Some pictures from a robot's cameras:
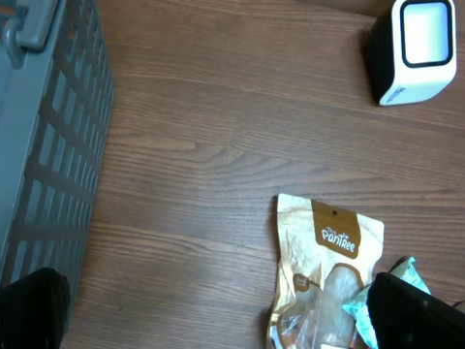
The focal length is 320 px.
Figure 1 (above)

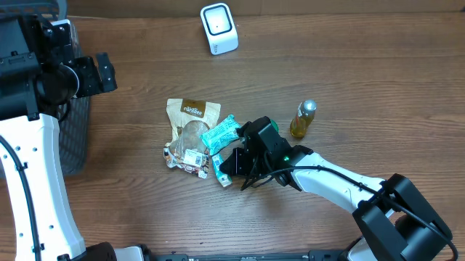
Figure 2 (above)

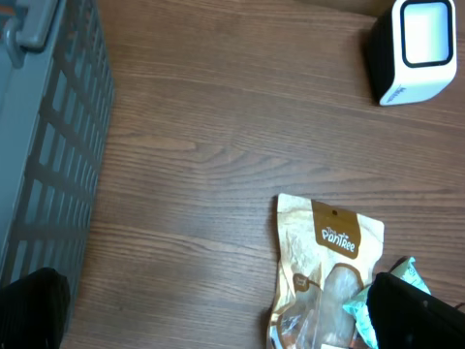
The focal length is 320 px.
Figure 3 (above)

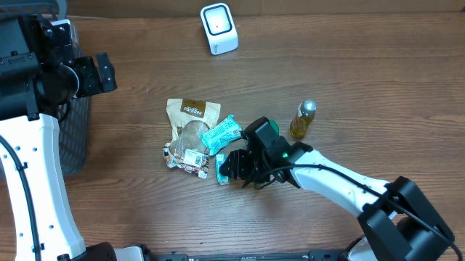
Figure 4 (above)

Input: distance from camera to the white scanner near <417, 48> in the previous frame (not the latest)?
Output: approximately 0.414 m
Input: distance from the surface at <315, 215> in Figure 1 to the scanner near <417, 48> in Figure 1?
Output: approximately 0.253 m
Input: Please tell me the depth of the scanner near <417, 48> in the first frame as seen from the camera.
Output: approximately 0.414 m
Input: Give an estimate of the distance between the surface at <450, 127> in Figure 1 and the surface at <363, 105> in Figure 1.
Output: approximately 0.136 m
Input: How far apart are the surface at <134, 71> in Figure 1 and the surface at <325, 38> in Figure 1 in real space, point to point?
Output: approximately 0.289 m
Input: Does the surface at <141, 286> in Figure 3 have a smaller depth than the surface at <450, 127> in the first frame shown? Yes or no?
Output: yes
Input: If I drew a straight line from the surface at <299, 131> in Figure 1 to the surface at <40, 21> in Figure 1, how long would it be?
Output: approximately 0.353 m
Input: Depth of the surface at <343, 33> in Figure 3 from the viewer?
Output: approximately 0.490 m
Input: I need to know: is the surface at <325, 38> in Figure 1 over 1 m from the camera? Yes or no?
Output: no
